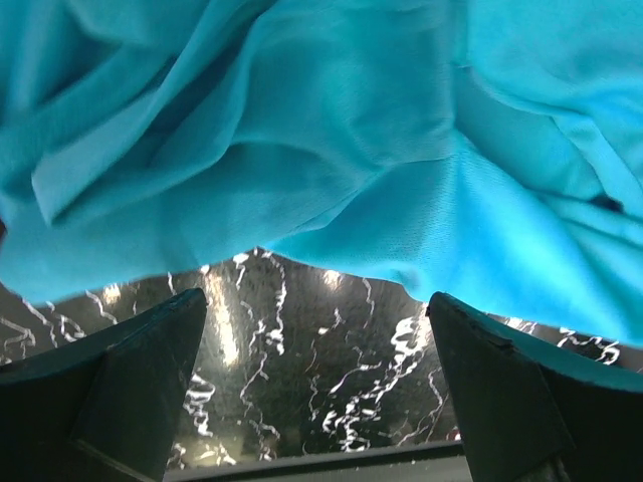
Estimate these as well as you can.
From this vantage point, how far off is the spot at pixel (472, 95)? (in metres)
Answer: Estimated at 0.171 m.
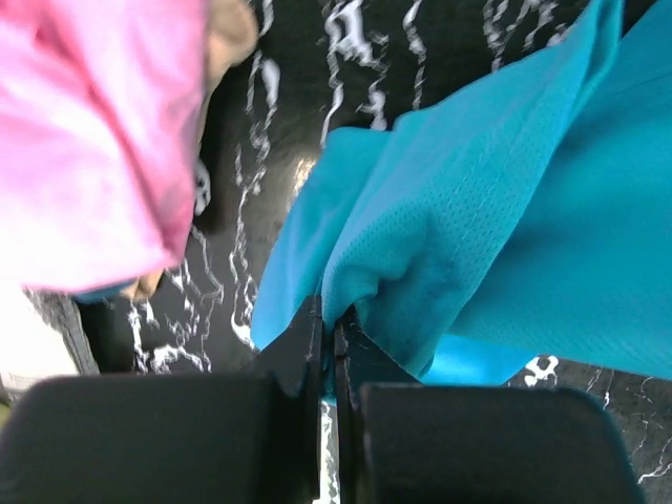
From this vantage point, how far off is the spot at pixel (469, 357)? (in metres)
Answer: Estimated at 0.251 m.
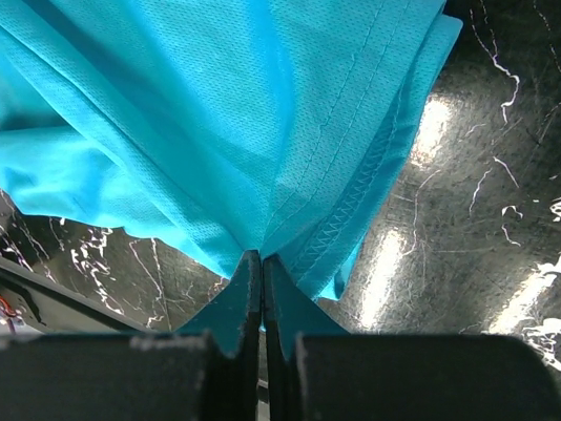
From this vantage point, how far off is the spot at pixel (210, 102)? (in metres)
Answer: Estimated at 0.185 m.
